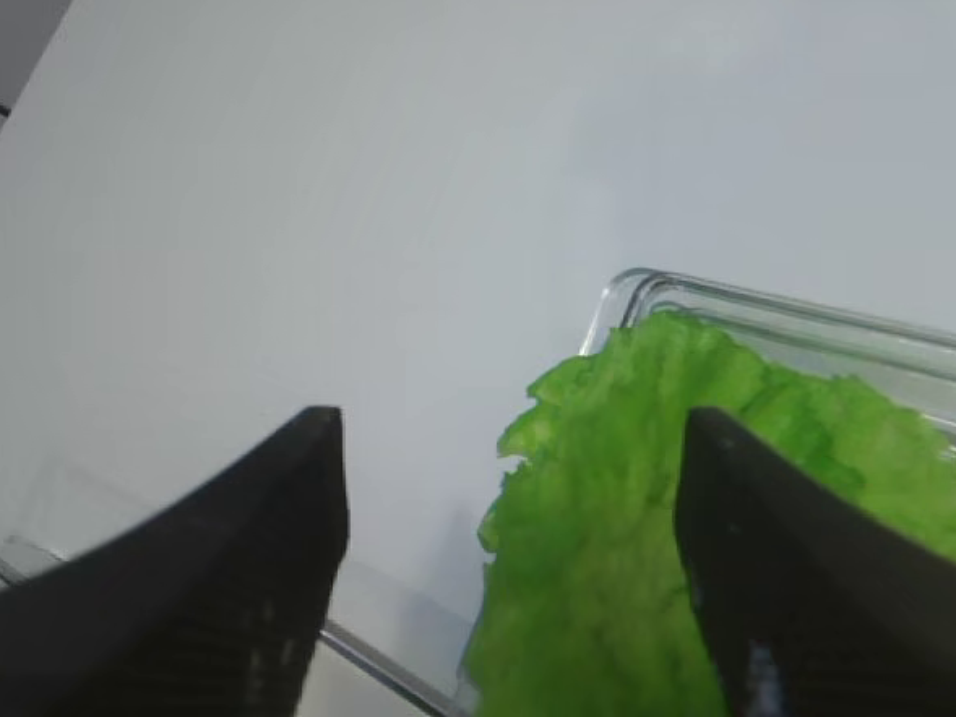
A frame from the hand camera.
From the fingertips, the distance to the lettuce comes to 79mm.
